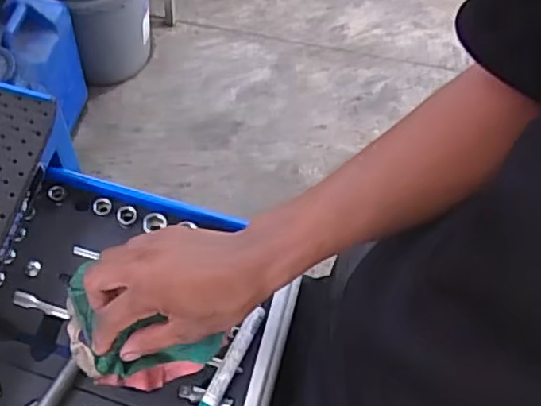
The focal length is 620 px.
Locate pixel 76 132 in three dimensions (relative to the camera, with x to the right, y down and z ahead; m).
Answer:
(-0.530, -0.193, 1.621)

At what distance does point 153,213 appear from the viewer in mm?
627

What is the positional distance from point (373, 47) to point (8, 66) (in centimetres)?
109.9

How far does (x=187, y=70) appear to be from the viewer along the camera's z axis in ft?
5.908

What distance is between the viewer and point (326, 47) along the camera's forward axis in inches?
75.21

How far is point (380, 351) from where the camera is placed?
42.7cm

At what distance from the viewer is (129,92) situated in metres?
1.745

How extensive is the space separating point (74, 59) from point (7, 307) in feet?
3.395

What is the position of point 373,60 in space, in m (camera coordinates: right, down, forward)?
(0.286, -0.419, 1.903)

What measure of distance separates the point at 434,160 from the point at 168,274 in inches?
8.14

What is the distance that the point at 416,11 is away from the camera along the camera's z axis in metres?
2.026

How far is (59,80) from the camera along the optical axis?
4.691ft

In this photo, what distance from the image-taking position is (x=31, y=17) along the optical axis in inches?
52.07

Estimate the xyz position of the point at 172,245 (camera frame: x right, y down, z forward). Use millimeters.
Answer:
(-77, 33, 473)

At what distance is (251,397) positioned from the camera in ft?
1.833
